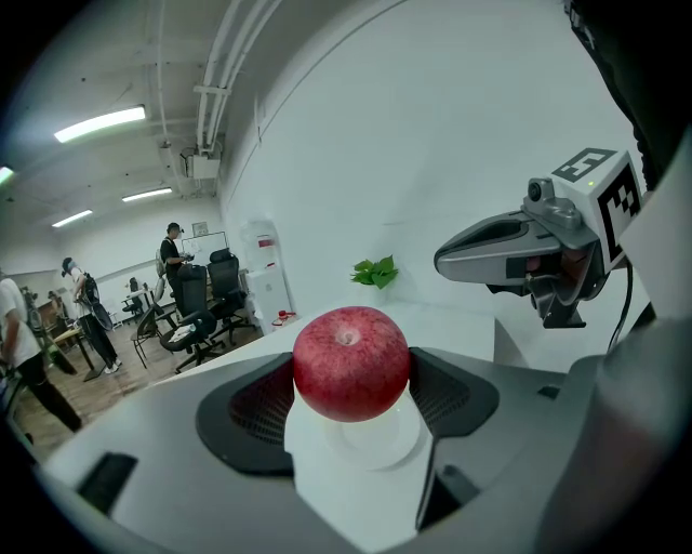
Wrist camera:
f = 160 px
closer: the point at (435,214) or the point at (279,287): the point at (435,214)
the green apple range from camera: not in the image
camera range to the apple: 6.5 cm
the point at (391,197) vs the point at (496,228) nearer: the point at (496,228)
